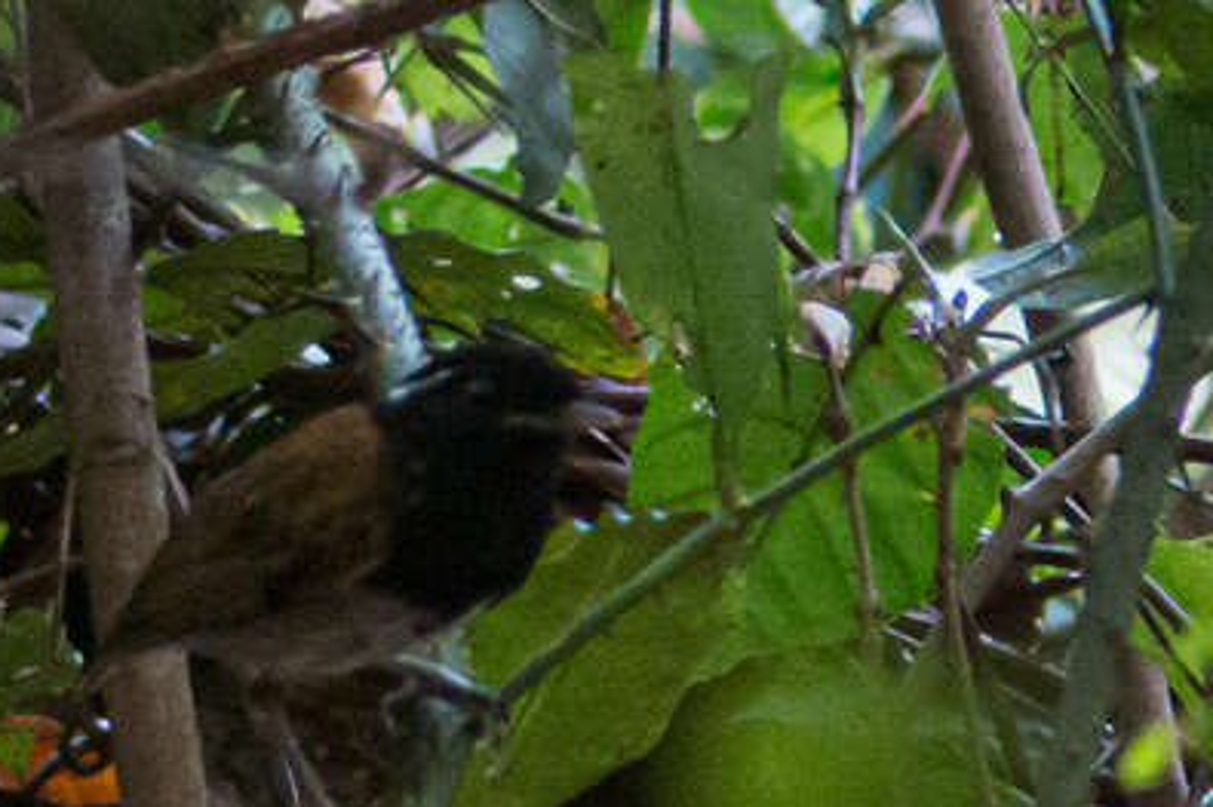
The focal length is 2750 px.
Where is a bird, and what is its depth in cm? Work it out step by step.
Location: (360, 559)
Edges: (207, 762), (551, 357)
Apparent span = sqrt((551 - 207)^2 + (762 - 357)^2) = 531 px
Physical span ≈ 13.0 cm
Depth = focal length * physical span / apparent span = 2750 * 13.0 / 531 = 67.3 cm
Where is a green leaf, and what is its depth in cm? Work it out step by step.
Location: (689, 222)
Edges: (615, 56), (729, 467)
Apparent span = sqrt((729 - 615)^2 + (467 - 56)^2) = 427 px
Physical span ≈ 8.6 cm
Depth = focal length * physical span / apparent span = 2750 * 8.6 / 427 = 55.4 cm
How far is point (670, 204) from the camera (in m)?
0.554
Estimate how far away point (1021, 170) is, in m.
0.704
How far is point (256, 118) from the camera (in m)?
0.654
